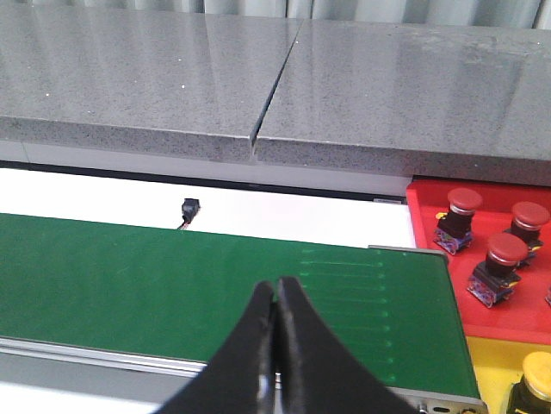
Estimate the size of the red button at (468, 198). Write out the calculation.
True span ≈ 3.6 cm
Edges: (448, 198), (481, 198)
Span in pixels = 481 - 448 = 33 px
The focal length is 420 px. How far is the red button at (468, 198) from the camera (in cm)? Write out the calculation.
Distance = focal length × true span / span in pixels = 420 × 3.6 / 33 = 45.8 cm
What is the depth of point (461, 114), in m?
0.622
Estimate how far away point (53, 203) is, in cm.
60.5
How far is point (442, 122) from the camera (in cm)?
59.9
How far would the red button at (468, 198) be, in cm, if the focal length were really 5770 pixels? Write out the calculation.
Distance = focal length × true span / span in pixels = 5770 × 3.6 / 33 = 629.5 cm
